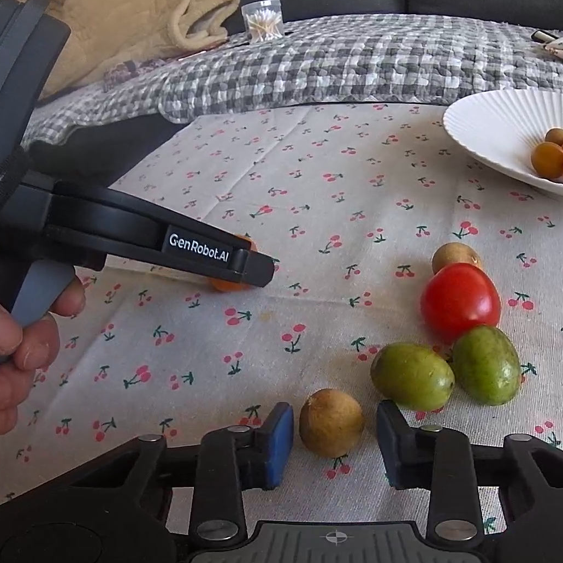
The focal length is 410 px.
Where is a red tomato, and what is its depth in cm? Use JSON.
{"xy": [460, 300], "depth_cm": 17.6}
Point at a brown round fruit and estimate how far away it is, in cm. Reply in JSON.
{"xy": [332, 423], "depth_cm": 13.7}
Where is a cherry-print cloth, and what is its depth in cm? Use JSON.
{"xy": [283, 182], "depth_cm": 33.2}
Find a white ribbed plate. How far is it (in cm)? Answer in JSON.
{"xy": [501, 116], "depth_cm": 31.6}
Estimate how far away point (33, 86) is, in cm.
9.2
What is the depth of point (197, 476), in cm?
7.3
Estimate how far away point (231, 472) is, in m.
0.08
